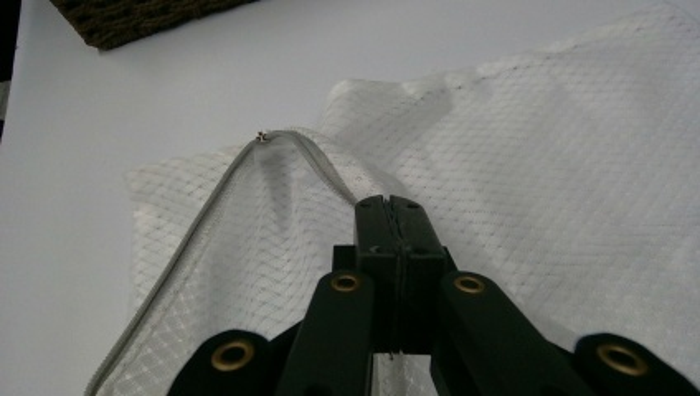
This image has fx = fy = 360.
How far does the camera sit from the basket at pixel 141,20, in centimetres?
approx. 28.8cm

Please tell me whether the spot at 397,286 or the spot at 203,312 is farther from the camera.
the spot at 203,312

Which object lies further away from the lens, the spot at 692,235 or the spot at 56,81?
the spot at 56,81

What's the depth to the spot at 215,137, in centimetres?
approx. 23.8cm

